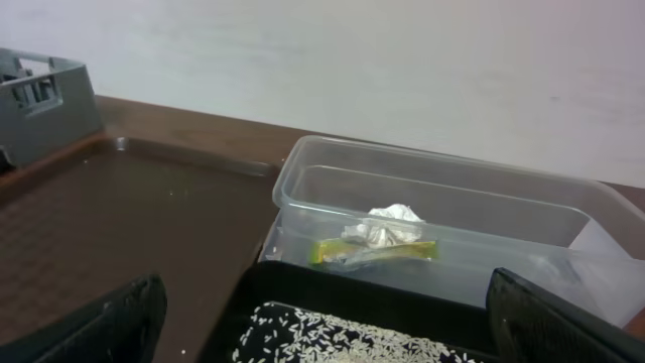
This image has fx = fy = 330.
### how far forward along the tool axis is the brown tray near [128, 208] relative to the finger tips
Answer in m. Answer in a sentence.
The forward offset of the brown tray near [128, 208] from the gripper's fingertips along the approach axis is 0.249 m.

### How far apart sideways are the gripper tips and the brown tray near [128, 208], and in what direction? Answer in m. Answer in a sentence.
The side-to-side move that centers the gripper on the brown tray near [128, 208] is 0.219 m to the left.

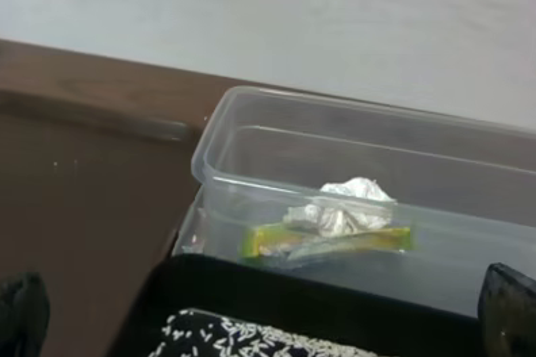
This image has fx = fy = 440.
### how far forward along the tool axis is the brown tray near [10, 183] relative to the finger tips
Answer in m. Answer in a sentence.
The forward offset of the brown tray near [10, 183] from the gripper's fingertips along the approach axis is 0.251 m.

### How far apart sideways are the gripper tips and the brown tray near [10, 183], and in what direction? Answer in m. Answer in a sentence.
The side-to-side move that centers the gripper on the brown tray near [10, 183] is 0.209 m to the left.

